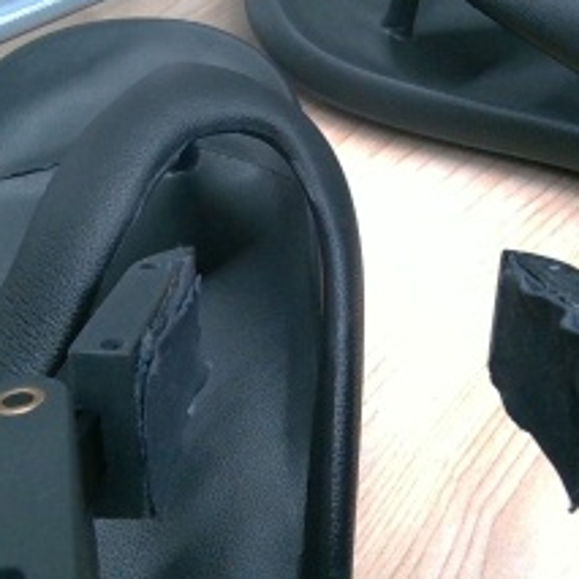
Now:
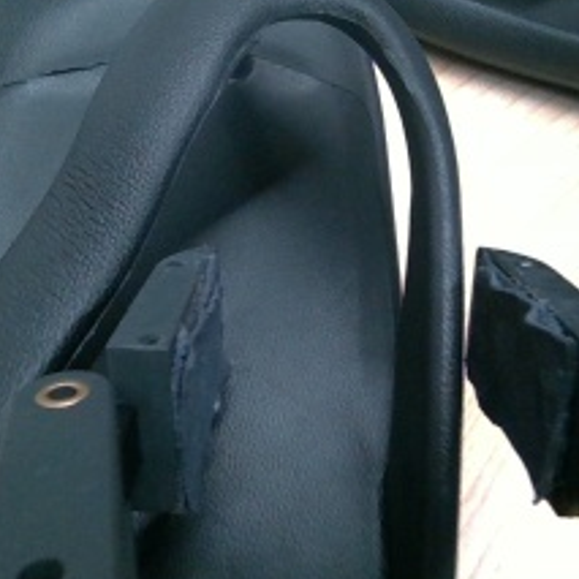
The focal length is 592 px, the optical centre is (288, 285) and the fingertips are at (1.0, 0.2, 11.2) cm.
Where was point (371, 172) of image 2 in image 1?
[304, 257]
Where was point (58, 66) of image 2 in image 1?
[18, 169]
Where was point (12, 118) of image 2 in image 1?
out of view
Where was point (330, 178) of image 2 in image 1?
[267, 263]
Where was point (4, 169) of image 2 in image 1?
out of view
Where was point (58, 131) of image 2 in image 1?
[16, 231]
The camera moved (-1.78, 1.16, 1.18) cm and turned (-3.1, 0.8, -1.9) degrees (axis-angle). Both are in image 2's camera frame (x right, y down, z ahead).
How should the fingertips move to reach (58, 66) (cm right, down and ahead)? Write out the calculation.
In image 1: (18, 169)
Lens distortion: small
Corrected for the turn = (18, 169) rotated by (3.1, -0.8, 1.9) degrees = (9, 125)
Disparity in y = 125 − 66 = 59 px
Pixels from centre = 125 − 285 = -160 px
Depth = (focal length × move down − pixels from centre × move ahead) / disparity = (592 × 1.16 − (-160) × 1.18) / 59 = (686.72 − (-188.8)) / 59 = 875.52 / 59 = 14.8 cm
Right of the camera = (x − centre x) × depth / focal length = (58 − 288) × 14.8 / 592 = -5.8 cm
Down from the camera = (y − centre y) × depth / focal length = (66 − 285) × 14.8 / 592 = -5.5 cm
Offset = (right, down, depth) − fingertips = (-5.8, -5.5, 14.8) − (1.0, 0.2, 11.2) = (-6.8, -5.7, 3.6) cm
Between the fingers? no
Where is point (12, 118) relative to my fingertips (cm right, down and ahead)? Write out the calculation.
In image 1: out of view, so can't triangulate
Depth ≈ 14.0 cm
Right of the camera = (x − centre x) × depth / focal length = (12 − 288) × 14.0 / 592 = -6.5 cm
Down from the camera = (y − centre y) × depth / focal length = (118 − 285) × 14.0 / 592 = -3.9 cm
Offset = (right, down, depth) − fingertips = (-6.5, -3.9, 14.0) − (1.0, 0.2, 11.2) = (-7.5, -4.1, 2.8) cm
Between the fingers? no
